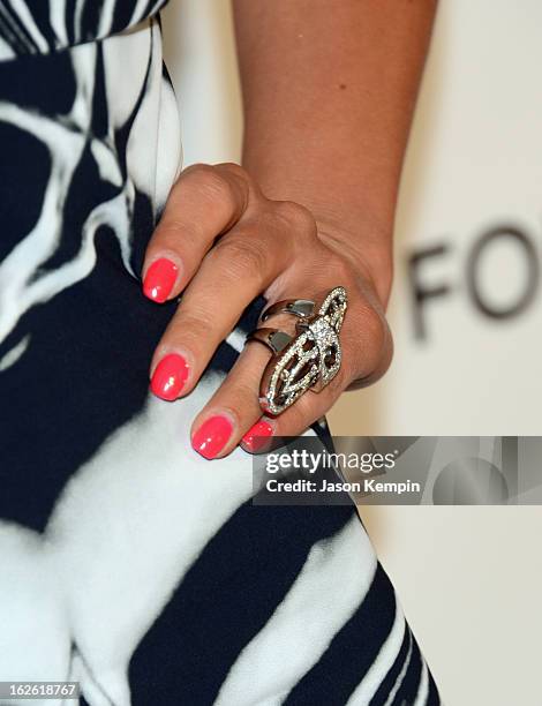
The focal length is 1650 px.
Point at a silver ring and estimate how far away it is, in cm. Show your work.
Position in the image: (301, 348)
Endpoints: (268, 413), (333, 287)
Apparent size = √((333 − 268)² + (413 − 287)²) = 142 px
Physical size ≈ 4.5 cm
Depth = focal length × physical size ÷ apparent size = 1650 × 4.5 ÷ 142 = 52.3 cm
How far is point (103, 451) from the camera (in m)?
0.449
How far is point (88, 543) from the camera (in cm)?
44.6
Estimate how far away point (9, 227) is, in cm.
44.3
